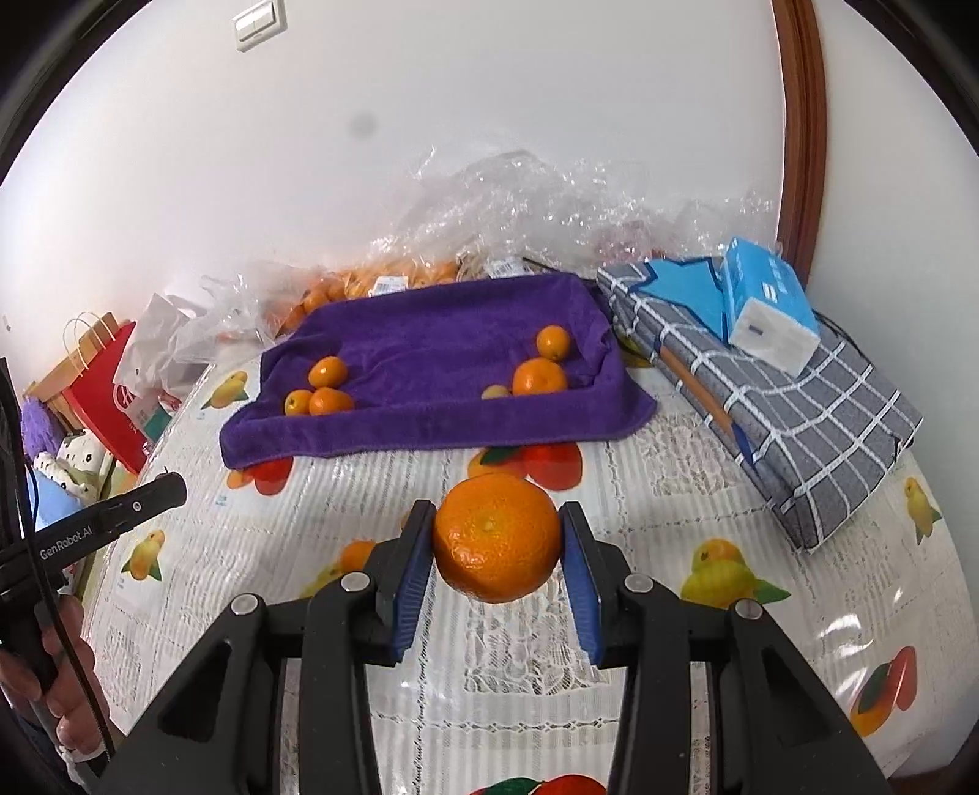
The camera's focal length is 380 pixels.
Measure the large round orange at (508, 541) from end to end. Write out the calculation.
Actual size: about 3.8 cm
Endpoints: (436, 513), (556, 561)
Apparent size = sqrt((556 - 436)^2 + (561 - 513)^2) = 129 px
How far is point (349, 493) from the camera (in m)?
0.27
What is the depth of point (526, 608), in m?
0.20
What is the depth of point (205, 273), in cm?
53.5
